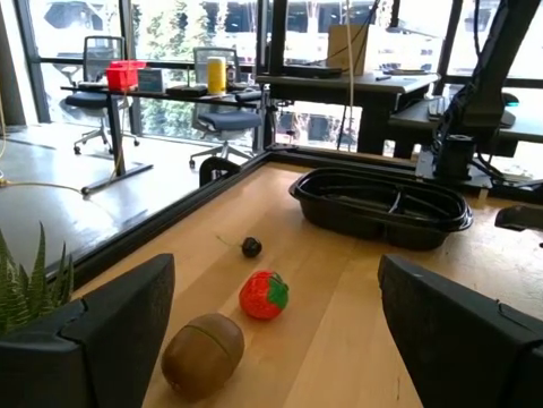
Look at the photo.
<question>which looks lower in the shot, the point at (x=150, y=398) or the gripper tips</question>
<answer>The point at (x=150, y=398).</answer>
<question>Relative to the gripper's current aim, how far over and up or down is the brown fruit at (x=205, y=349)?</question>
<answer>3.9 cm to the left / 12.5 cm down.</answer>
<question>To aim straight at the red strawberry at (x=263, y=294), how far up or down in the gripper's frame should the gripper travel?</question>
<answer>13.1 cm down.</answer>
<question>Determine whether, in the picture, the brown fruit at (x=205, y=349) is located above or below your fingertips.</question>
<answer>Below.</answer>
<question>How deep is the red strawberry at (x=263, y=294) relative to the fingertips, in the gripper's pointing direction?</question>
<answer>Approx. 18.7 cm.</answer>
